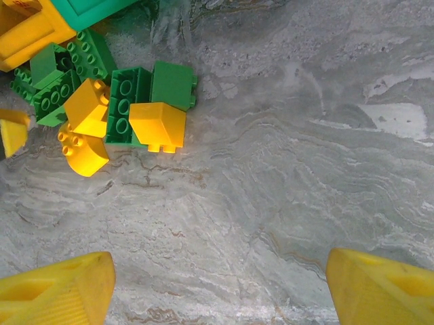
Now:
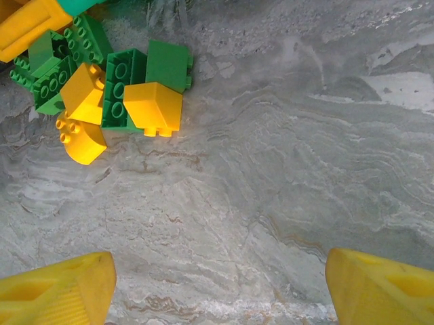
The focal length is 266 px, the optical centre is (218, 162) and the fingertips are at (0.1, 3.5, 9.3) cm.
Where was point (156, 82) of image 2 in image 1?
[162, 102]
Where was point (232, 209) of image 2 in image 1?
[234, 225]
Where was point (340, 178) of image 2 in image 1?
[338, 199]
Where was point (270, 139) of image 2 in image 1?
[271, 159]
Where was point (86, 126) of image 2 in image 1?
[89, 140]
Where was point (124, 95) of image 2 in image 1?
[129, 113]
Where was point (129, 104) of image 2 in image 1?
[134, 122]
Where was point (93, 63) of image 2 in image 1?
[97, 79]
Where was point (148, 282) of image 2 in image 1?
[150, 293]
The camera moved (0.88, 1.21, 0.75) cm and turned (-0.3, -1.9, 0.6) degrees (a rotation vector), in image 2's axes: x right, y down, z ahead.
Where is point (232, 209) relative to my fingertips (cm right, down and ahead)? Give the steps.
Same point in image 1: (234, 225)
Lens distortion: small, but there's too little parallax to triangulate reliably
Depth by eye ~ 18.2 cm
Right of the camera = (x - centre x) * depth / focal length = (232 - 218) * 18.2 / 266 = 1.0 cm
Down from the camera = (y - centre y) * depth / focal length = (209 - 162) * 18.2 / 266 = 3.2 cm
Offset = (right, down, depth) - fingertips = (1.0, 3.2, 18.2) - (0.1, 3.5, 9.3) = (0.9, -0.3, 8.9) cm
Is that point where the fingertips would close? no
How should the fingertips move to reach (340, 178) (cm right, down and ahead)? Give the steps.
Same point in image 1: (338, 199)
Lens distortion: small
Without the rotation = (338, 199) rotated by (0.3, 1.9, -0.6) degrees = (349, 197)
Shift in y = 197 - 178 = 19 px
Pixels from centre = 197 - 162 = 35 px
Depth = (focal length * move down - pixels from centre * move ahead) / shift = (266 * 1.21 - 35 * 0.75) / 19 = (321.86 - 26.25) / 19 = 295.61 / 19 = 15.6 cm
Right of the camera ~ 7.3 cm
Down from the camera ~ 0.9 cm
Offset = (right, down, depth) - fingertips = (7.3, 0.9, 15.6) - (0.1, 3.5, 9.3) = (7.2, -2.6, 6.3) cm
Is that point where the fingertips would close? no
